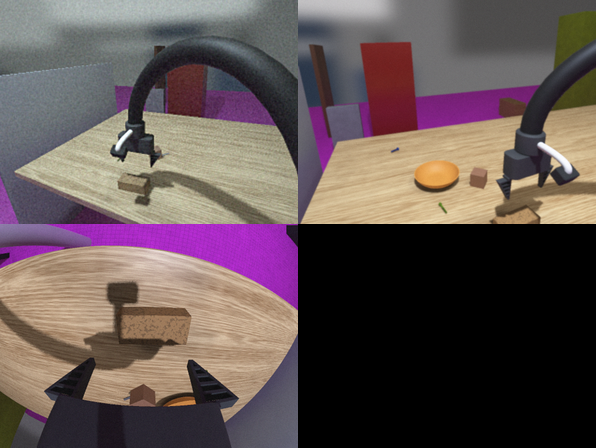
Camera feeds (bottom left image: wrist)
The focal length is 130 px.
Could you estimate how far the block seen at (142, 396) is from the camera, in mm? 277mm
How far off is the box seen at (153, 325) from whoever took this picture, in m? 0.184m
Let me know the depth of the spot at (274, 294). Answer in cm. 18.5cm
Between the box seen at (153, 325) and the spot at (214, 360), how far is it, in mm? 189mm
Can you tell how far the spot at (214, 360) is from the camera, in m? 0.276m
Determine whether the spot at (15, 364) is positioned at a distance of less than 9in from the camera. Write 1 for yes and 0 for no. 0
